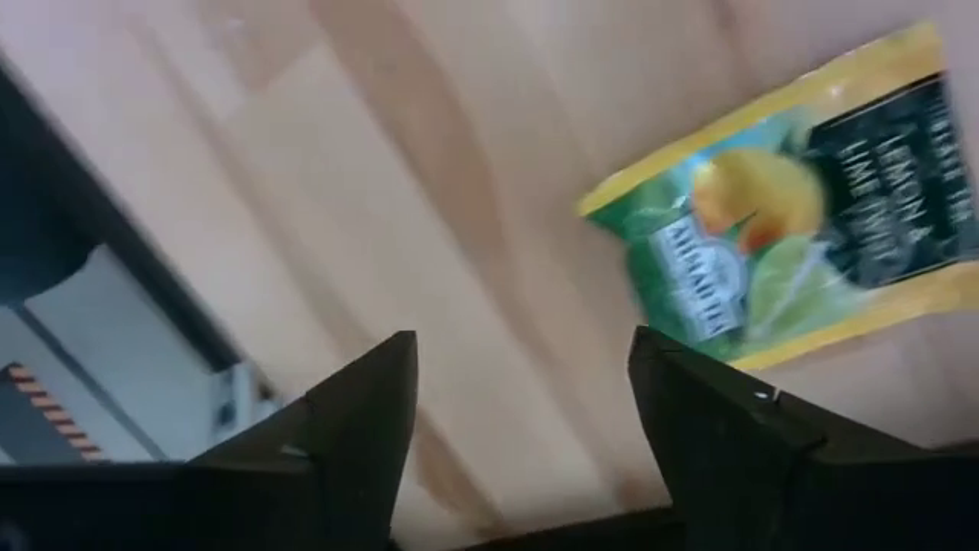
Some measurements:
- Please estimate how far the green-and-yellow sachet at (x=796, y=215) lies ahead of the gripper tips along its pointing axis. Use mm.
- 19 millimetres
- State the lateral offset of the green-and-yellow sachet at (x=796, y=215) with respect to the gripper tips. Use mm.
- Right by 62 millimetres
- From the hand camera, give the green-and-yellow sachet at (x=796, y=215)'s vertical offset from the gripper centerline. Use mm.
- Up by 27 millimetres
